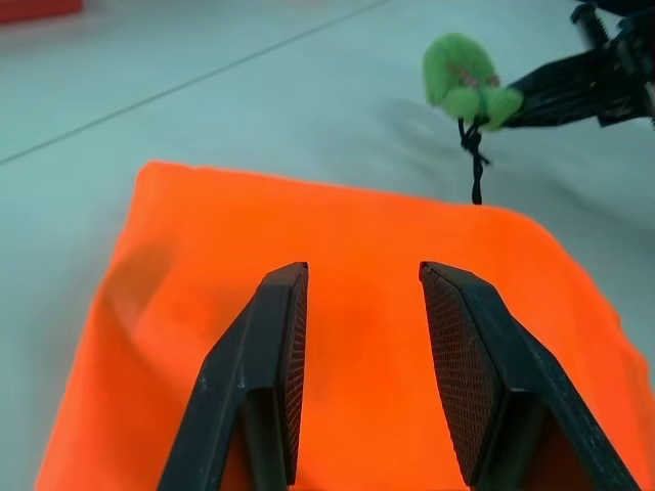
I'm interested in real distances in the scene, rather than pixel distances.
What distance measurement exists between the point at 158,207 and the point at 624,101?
252mm

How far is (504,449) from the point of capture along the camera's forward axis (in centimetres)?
6.4

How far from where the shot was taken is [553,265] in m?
0.211

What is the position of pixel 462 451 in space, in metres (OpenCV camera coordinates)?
(0.025, 0.038, 0.074)

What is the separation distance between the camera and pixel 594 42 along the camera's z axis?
230 mm

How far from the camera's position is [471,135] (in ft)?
0.804

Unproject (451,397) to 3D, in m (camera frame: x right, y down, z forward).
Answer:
(0.025, 0.030, 0.080)

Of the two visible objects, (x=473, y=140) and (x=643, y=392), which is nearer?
(x=643, y=392)

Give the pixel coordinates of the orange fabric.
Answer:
[338,235]

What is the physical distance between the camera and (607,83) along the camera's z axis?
0.720 feet

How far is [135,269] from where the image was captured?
16.2 centimetres

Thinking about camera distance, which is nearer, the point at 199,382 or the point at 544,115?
the point at 199,382

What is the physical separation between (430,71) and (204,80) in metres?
0.166

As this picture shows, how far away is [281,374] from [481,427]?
3.4cm

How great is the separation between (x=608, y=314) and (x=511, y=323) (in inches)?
6.70

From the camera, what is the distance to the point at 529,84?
236 mm

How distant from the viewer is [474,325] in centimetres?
6.9

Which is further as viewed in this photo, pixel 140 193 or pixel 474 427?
pixel 140 193
